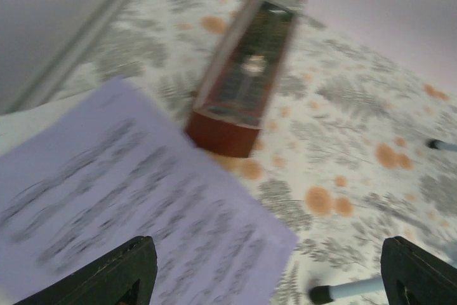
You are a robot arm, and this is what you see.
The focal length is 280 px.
Of the paper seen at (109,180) and the metronome seen at (226,119), which is nearer to your fingertips? Tell me briefly.
Answer:
The answer is the metronome.
